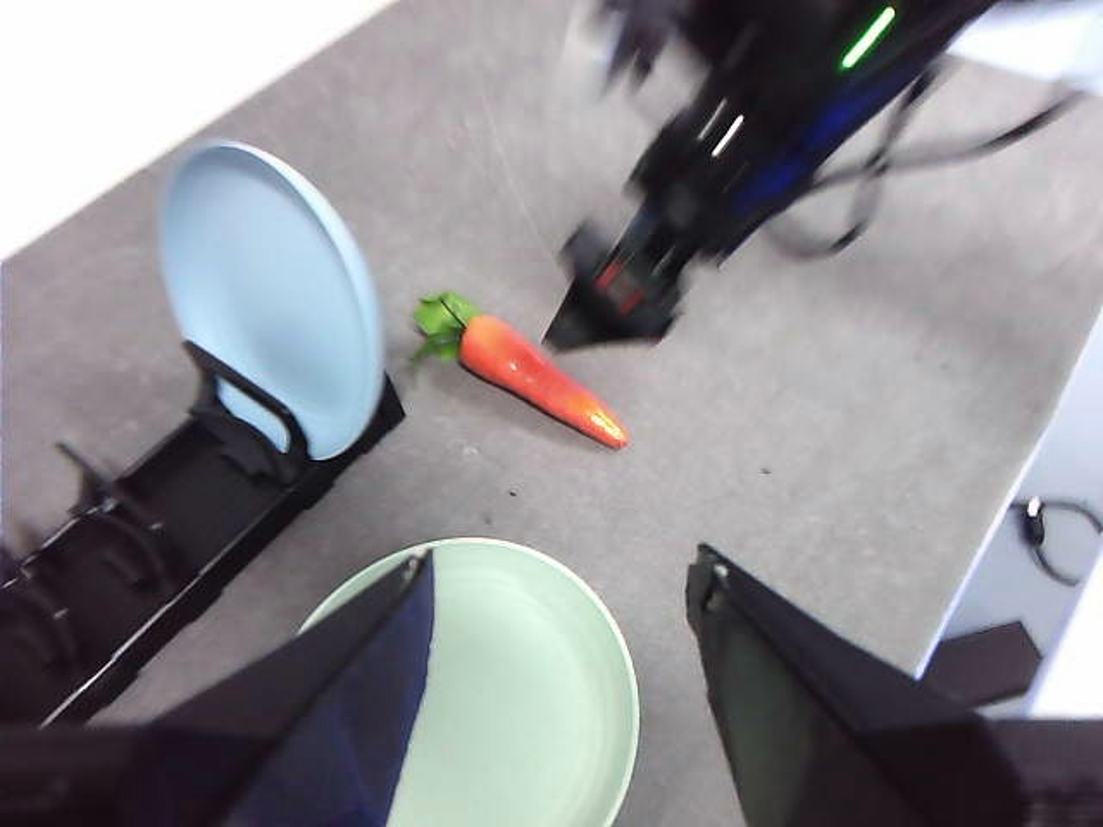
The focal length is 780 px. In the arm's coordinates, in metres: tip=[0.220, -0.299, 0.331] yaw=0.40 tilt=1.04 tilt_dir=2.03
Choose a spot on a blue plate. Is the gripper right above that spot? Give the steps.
Blue plate: pixel (269, 288)
Where the gripper would land: below the image
Offset right in the image ≈ -0.210 m
Offset up in the image ≈ 0.320 m
Image right, in the arm's axes = (cos(yaw), sin(yaw)) = (cos(0.40), sin(0.40)) = (0.921, 0.389)
Image up, in the arm's axes = (-sin(yaw), cos(yaw)) = (-0.389, 0.921)
Move = offset right × image right + offset up × image up = -0.210 × (0.921, 0.389) + 0.320 × (-0.389, 0.921) = (-0.318, 0.213) m
Goal = tip + move = (0.220, -0.299) + (-0.318, 0.213) = (-0.098, -0.086) m
Distance to move = √((-0.318)² + 0.213²) = 0.383 m
Lined up (within 0.02 m)? 0.383 ≥ 0.02, so no
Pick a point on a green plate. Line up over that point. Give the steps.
Green plate: pixel (526, 727)
Where the gripper would land: below the image
Offset right in the image ≈ -0.051 m
Offset up in the image ≈ 0.072 m
Image right, in the arm's axes = (cos(yaw), sin(yaw)) = (cos(0.40), sin(0.40)) = (0.921, 0.389)
Image up, in the arm's axes = (-sin(yaw), cos(yaw)) = (-0.389, 0.921)
Move = offset right × image right + offset up × image up = -0.051 × (0.921, 0.389) + 0.072 × (-0.389, 0.921) = (-0.075, 0.046) m
Goal = tip + move = (0.220, -0.299) + (-0.075, 0.046) = (0.145, -0.253) m
Distance to move = √((-0.075)² + 0.046²) = 0.088 m
Lined up already (within 0.02 m)? 0.088 ≥ 0.02, so no
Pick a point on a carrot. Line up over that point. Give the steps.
Carrot: pixel (488, 345)
Where the gripper would land: below the image
Offset right in the image ≈ -0.078 m
Offset up in the image ≈ 0.314 m
Image right, in the arm's axes = (cos(yaw), sin(yaw)) = (cos(0.40), sin(0.40)) = (0.921, 0.389)
Image up, in the arm's axes = (-sin(yaw), cos(yaw)) = (-0.389, 0.921)
Move = offset right × image right + offset up × image up = -0.078 × (0.921, 0.389) + 0.314 × (-0.389, 0.921) = (-0.194, 0.259) m
Goal = tip + move = (0.220, -0.299) + (-0.194, 0.259) = (0.026, -0.040) m
Distance to move = √((-0.194)² + 0.259²) = 0.324 m
Lined up already (within 0.02 m)? 0.324 ≥ 0.02, so no
